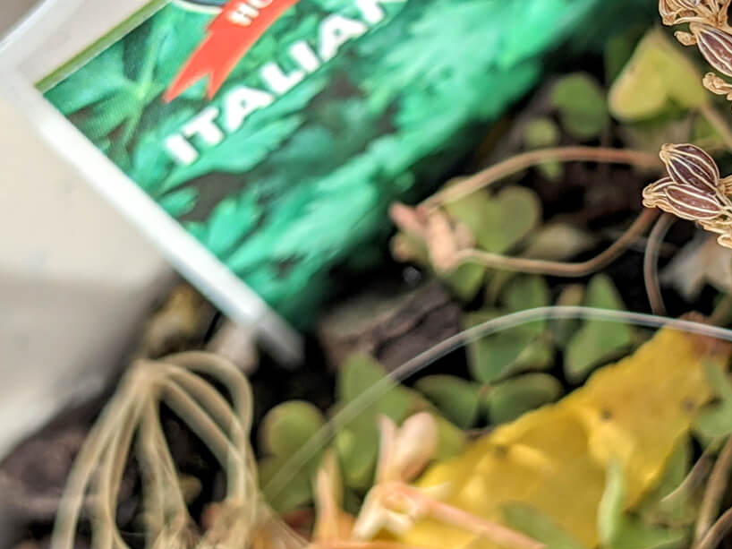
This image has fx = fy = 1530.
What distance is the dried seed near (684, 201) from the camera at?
2.5 inches
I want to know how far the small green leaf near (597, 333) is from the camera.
3.2 inches
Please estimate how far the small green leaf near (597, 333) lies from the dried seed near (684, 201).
0.8 inches
